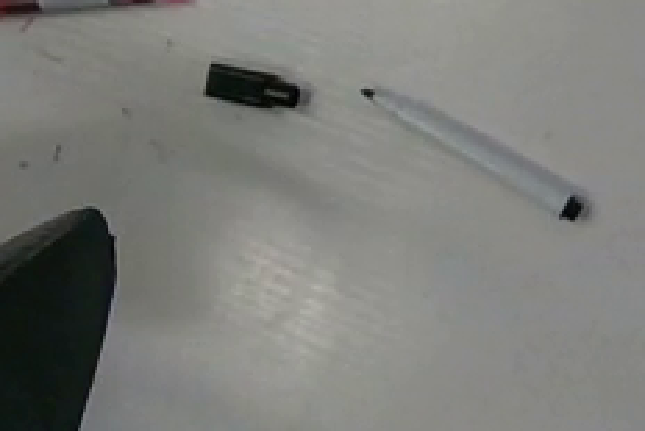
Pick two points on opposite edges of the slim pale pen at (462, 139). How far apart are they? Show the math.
Actual span ≈ 8.4 cm
Edges: (380, 90), (585, 213)
Span in the image = sqrt((585 - 380)^2 + (213 - 90)^2) = 239 px
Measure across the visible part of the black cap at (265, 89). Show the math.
Actual span ≈ 3.6 cm
Edges: (206, 78), (302, 97)
Span in the image = sqrt((302 - 206)^2 + (97 - 78)^2) = 98 px
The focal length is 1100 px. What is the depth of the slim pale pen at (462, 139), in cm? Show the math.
Depth = focal length * actual span / span in the image = 1100 * 8.4 / 239 = 38.7 cm
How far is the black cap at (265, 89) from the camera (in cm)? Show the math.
Depth = focal length * actual span / span in the image = 1100 * 3.6 / 98 = 40.4 cm
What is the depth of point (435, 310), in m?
0.39
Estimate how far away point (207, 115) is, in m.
0.41
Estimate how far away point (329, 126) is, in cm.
39.7
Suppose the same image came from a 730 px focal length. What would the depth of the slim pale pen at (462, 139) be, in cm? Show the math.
Depth = focal length * actual span / span in the image = 730 * 8.4 / 239 = 25.7 cm
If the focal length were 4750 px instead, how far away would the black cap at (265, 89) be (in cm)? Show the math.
Depth = focal length * actual span / span in the image = 4750 * 3.6 / 98 = 174.5 cm
